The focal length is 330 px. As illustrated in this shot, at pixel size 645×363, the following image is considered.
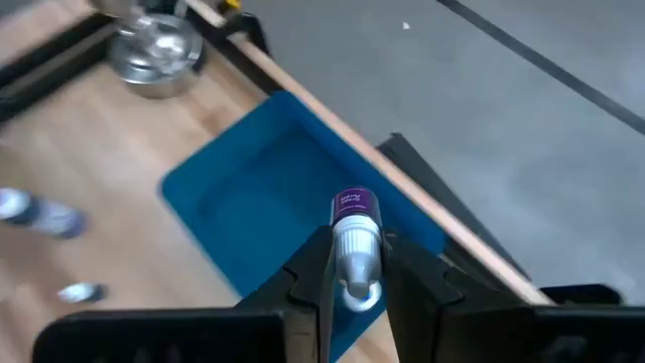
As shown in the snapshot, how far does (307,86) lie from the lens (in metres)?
1.490

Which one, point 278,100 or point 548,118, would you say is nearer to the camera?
point 278,100

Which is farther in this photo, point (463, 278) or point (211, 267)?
point (211, 267)

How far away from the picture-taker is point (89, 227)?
0.398 metres

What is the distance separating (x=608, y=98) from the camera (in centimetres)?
141.7

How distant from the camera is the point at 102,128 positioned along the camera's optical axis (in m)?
0.450

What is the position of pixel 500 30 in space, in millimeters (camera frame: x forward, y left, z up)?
(1567, -843, 735)

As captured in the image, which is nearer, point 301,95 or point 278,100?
point 278,100

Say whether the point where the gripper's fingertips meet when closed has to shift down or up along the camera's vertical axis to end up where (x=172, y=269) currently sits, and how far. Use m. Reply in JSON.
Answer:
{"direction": "down", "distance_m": 0.083}

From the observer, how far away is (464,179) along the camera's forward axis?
4.321ft

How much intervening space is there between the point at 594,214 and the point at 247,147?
55.46 inches

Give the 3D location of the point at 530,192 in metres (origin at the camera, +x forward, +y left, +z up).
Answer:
(1.284, -0.809, -0.038)

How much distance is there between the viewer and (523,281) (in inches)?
13.84

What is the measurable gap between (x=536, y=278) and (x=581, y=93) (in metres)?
0.868

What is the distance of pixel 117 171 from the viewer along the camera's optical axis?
42.5 centimetres

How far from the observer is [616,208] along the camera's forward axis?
4.070 feet

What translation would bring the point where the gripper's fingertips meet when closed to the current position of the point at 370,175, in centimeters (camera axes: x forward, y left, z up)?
(25.0, -3.8, 2.6)

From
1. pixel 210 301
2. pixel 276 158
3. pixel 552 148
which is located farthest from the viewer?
pixel 552 148

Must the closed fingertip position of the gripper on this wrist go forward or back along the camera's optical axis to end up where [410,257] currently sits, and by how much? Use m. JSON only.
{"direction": "back", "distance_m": 0.030}

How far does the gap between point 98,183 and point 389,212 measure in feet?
1.226

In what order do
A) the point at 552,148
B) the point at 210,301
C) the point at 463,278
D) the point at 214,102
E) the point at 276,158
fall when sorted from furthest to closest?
the point at 552,148
the point at 214,102
the point at 276,158
the point at 210,301
the point at 463,278

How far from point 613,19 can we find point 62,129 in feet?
7.225

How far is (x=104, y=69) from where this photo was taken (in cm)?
48.9

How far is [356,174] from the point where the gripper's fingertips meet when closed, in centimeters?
28.3

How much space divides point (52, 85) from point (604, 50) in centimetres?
203.7

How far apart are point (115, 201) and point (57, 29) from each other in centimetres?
31.8

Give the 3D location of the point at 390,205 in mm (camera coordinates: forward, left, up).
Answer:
(365, -72, -25)
